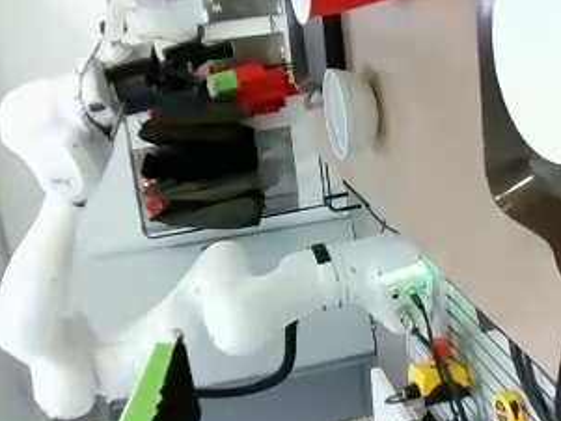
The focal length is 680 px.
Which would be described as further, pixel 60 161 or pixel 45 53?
pixel 45 53

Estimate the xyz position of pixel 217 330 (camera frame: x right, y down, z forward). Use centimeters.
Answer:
(-10.4, 19.4, 108.0)

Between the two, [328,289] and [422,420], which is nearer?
[328,289]

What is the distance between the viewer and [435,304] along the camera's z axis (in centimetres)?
110.9

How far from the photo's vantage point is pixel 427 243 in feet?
2.34

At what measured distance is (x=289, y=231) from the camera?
15.554ft

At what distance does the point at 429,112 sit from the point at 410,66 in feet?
0.21

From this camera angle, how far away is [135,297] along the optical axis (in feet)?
14.92

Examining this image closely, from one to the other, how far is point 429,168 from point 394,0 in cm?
18.4

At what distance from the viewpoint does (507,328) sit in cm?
54.3

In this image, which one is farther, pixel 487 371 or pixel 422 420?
pixel 422 420

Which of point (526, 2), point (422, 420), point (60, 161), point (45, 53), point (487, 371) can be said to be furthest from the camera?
point (45, 53)

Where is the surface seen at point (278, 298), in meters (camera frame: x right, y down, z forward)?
(-0.004, 0.145, 1.103)

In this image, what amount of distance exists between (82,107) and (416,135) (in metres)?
0.44

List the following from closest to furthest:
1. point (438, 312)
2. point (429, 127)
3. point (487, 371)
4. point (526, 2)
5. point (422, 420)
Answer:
point (526, 2) < point (429, 127) < point (487, 371) < point (438, 312) < point (422, 420)

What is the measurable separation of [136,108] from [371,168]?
0.33 m

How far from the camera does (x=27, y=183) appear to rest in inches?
159.10

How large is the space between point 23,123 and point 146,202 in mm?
3490

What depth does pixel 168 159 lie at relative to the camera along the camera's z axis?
169.41 inches

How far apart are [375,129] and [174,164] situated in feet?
11.85

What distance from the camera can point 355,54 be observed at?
0.87 meters

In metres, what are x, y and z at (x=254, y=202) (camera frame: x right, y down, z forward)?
(-0.174, -0.054, 4.461)

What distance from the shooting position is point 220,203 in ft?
14.49
